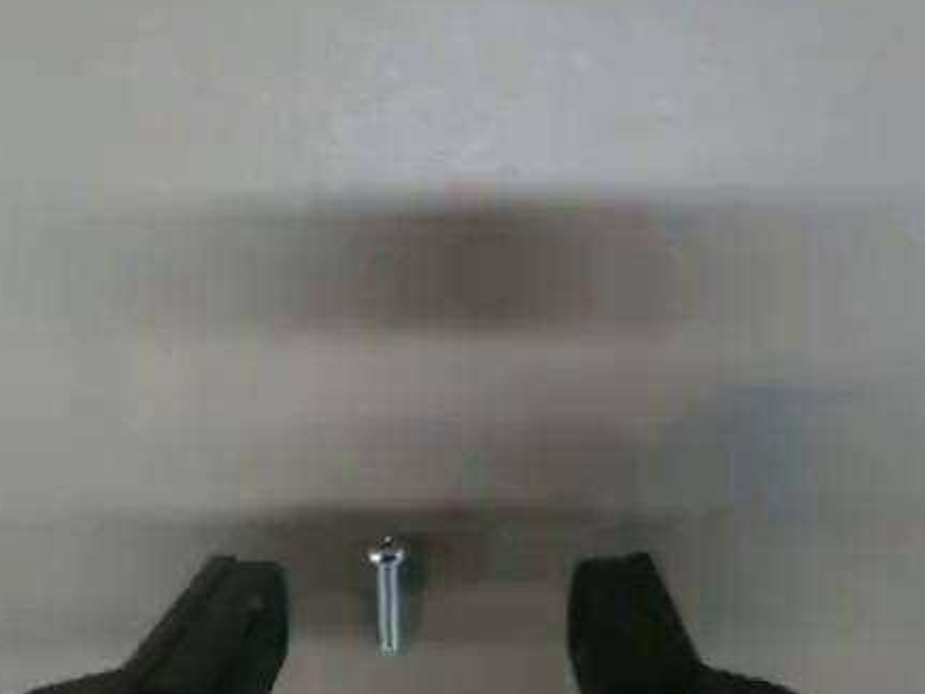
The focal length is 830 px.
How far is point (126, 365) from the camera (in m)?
0.189
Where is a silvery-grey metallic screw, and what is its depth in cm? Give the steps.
Pixel: (390, 558)
Edge pixels: (388, 537), (388, 652)
Apparent size = 652 - 537 = 115 px
Real size ≈ 2.9 cm
Distance from the camera = focal length · real size / apparent size = 830 · 2.9 / 115 = 20.9 cm
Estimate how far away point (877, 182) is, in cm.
17.8
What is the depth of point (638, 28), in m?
0.174
